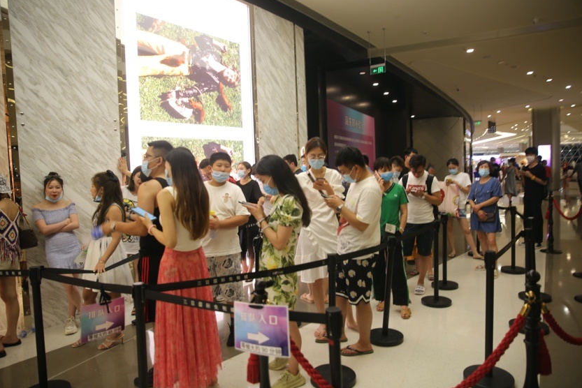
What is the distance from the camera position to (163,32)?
5.16 meters

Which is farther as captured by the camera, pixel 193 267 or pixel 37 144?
pixel 37 144

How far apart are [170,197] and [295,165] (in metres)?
3.11

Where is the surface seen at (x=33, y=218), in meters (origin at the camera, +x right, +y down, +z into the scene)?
(-2.52, 0.24, 3.98)

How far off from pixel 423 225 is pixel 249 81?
3575mm

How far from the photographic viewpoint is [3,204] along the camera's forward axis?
11.7 ft

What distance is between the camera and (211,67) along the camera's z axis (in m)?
5.83

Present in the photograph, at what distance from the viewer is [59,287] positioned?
419 cm

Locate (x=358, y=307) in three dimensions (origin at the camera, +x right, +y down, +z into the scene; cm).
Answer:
(50, 84, 302)

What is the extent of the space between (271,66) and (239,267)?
4.39m

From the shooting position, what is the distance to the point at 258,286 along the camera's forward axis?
5.53 ft

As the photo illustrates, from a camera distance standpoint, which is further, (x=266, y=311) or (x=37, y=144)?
(x=37, y=144)

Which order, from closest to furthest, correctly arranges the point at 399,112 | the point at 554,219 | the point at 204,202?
1. the point at 204,202
2. the point at 554,219
3. the point at 399,112

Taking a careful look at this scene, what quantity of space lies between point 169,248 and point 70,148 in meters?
2.53

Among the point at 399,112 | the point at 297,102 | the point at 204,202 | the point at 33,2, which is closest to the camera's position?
the point at 204,202

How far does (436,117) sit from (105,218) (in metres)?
18.4

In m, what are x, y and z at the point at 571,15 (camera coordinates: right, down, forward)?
(5.53, -3.53, 8.00)

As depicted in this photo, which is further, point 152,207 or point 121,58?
point 121,58

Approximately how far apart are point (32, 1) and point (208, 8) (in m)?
2.40

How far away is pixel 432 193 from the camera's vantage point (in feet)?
15.5

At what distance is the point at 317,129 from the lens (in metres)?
8.64

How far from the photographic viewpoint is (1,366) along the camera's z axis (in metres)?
3.24

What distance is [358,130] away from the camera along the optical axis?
11337 mm
